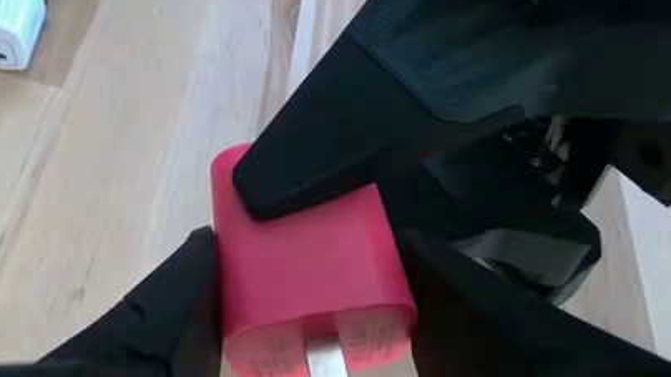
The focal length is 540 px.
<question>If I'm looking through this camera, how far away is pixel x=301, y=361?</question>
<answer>3.8 in</answer>
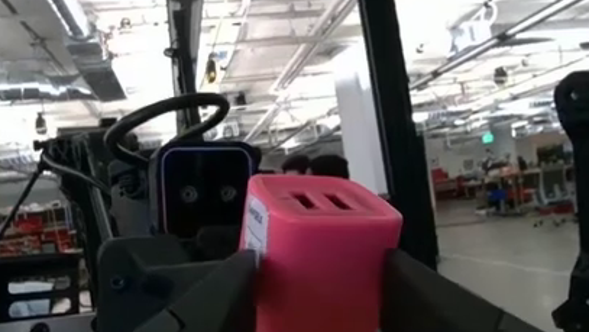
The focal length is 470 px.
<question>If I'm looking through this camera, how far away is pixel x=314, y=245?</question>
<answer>3.9 in</answer>
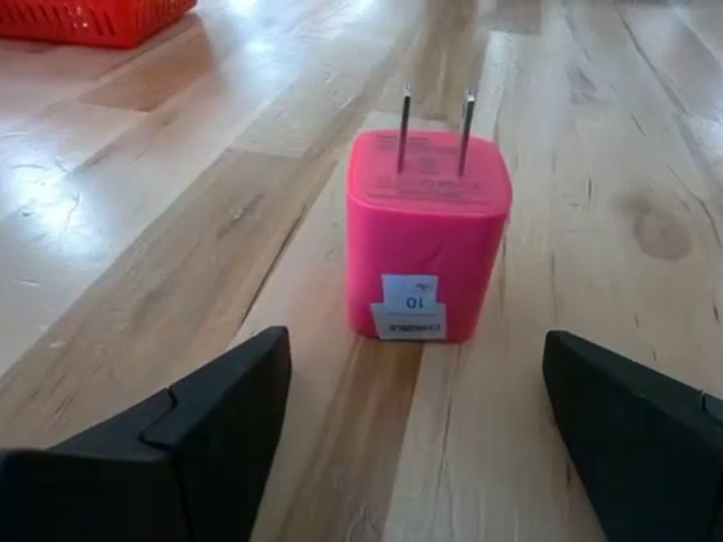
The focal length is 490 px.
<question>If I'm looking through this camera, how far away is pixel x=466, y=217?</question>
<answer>3.4 in</answer>
